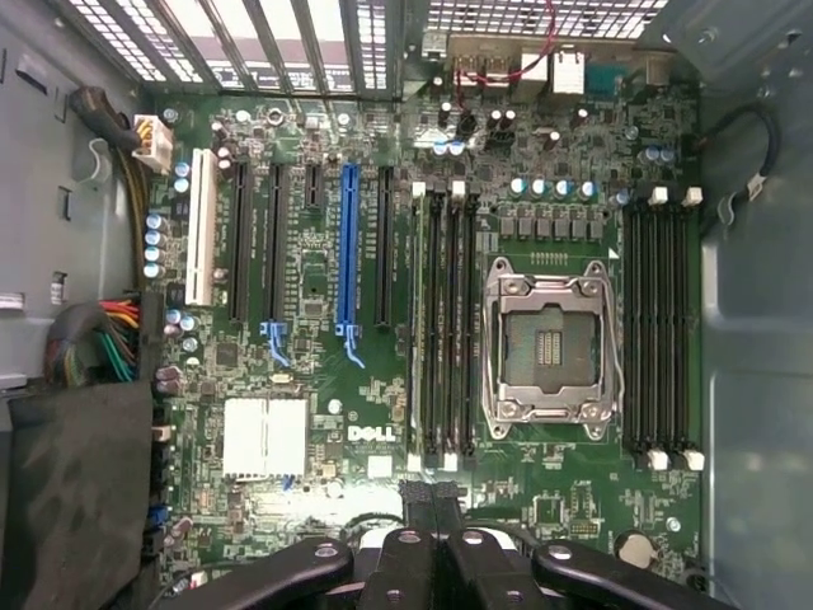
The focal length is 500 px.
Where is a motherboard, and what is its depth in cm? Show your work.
Pixel: (438, 285)
Edges: (165, 333), (697, 328)
Size in the image = √((697 - 165)² + (333 - 328)²) = 532 px
True size ≈ 30.7 cm
Depth = focal length · true size / size in the image = 500 · 30.7 / 532 = 28.9 cm
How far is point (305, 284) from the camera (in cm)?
28.9
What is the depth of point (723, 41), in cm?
23.0
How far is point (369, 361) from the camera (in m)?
0.29
